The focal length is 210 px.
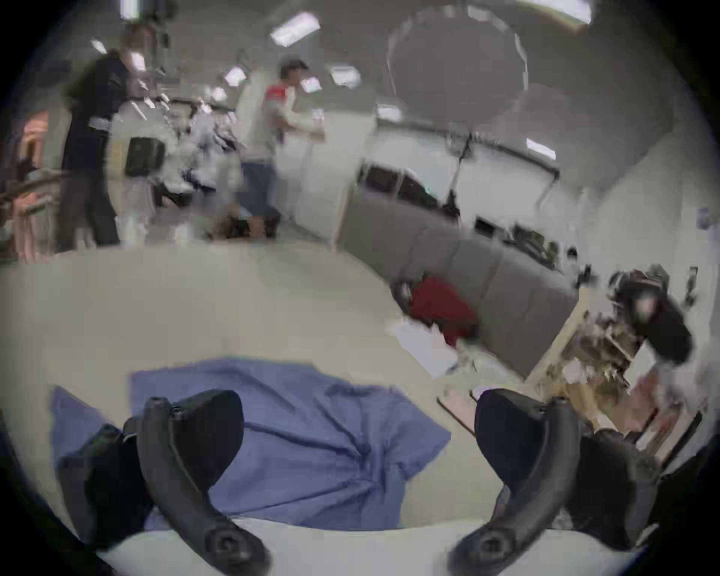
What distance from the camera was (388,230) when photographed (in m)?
0.923

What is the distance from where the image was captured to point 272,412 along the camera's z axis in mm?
275

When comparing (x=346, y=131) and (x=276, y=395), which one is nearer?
(x=276, y=395)

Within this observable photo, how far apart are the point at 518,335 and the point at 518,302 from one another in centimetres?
11.6

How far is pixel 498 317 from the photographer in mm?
640

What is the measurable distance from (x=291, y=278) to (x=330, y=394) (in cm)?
45.4

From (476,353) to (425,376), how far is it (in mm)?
261

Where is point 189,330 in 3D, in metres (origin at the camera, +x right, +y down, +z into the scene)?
(-0.351, 0.086, 0.342)

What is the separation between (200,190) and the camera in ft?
10.480

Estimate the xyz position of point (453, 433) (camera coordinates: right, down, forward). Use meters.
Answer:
(0.193, 0.300, 0.347)

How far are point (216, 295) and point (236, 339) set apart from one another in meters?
0.172

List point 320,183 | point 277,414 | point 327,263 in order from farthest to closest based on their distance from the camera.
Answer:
1. point 320,183
2. point 327,263
3. point 277,414

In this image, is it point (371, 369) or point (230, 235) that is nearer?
point (371, 369)

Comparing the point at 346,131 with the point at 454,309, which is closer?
the point at 454,309

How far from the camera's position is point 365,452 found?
269mm

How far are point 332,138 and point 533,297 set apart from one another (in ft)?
9.960

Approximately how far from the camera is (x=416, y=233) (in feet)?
2.728

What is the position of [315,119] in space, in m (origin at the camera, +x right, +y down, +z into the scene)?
(-0.703, -2.640, 2.601)

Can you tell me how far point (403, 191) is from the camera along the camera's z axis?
3924 mm

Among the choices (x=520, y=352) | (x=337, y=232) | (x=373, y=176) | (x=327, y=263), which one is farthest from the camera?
(x=373, y=176)

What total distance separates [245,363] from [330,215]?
2.688 meters

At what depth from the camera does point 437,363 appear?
54.3 centimetres

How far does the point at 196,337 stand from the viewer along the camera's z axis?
0.337 meters
